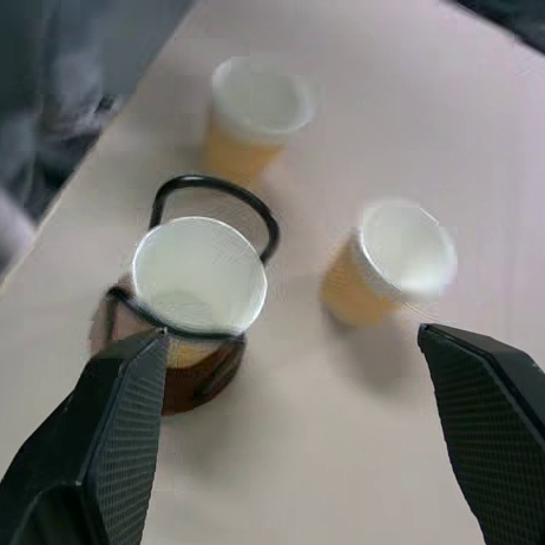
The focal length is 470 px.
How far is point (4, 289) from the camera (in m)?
0.307
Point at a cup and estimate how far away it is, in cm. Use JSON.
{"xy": [395, 262], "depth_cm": 33.9}
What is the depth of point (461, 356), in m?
0.085
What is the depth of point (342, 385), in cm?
35.1
